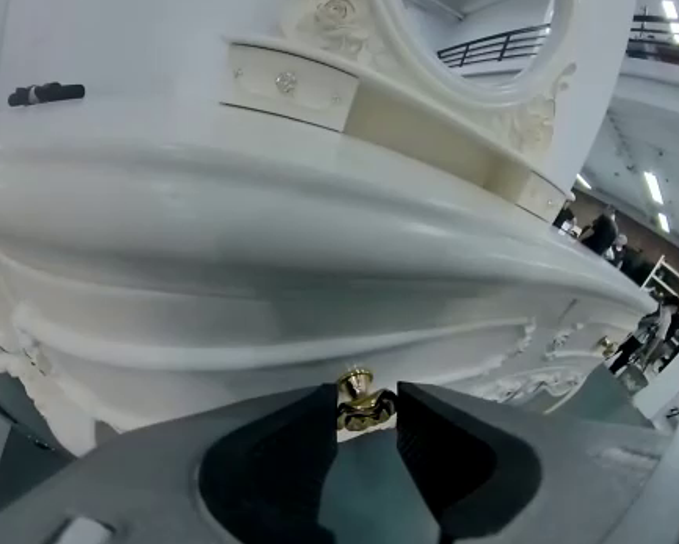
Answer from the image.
> Quick one: depth of pixel (501, 121)?
1: 1.24m
2: 0.70m
3: 0.39m
3
> Where along the depth axis is pixel (355, 112), counting from the camera?
1: 0.04m
2: 0.31m
3: 0.15m
4: 0.07m
2
> Which one is more in the foreground, pixel (295, 99) or pixel (491, 145)?
1: pixel (295, 99)
2: pixel (491, 145)
1
> Guess how far pixel (513, 366) is from the lens.
1: 0.18m
2: 0.10m
1
> What distance is pixel (474, 235) from the camera at?
1: 0.09m
2: 0.06m
2
> For this image, determine the depth of pixel (501, 160).
1: 0.19m
2: 0.39m
2
